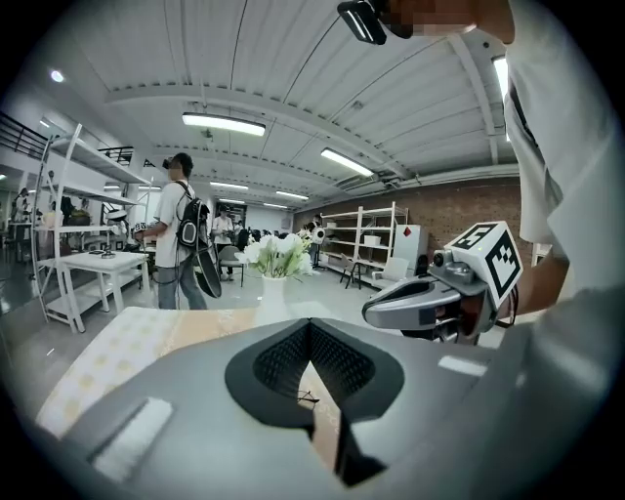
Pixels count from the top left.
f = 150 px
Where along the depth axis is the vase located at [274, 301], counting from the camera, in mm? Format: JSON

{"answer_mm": 333}

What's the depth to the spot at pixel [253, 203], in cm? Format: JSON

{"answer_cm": 516.5}

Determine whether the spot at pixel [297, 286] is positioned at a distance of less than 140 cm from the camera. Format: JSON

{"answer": false}

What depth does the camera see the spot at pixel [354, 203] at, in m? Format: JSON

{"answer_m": 4.888}

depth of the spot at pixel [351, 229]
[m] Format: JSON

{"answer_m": 4.240}

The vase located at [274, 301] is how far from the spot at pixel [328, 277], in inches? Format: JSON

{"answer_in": 153.3}

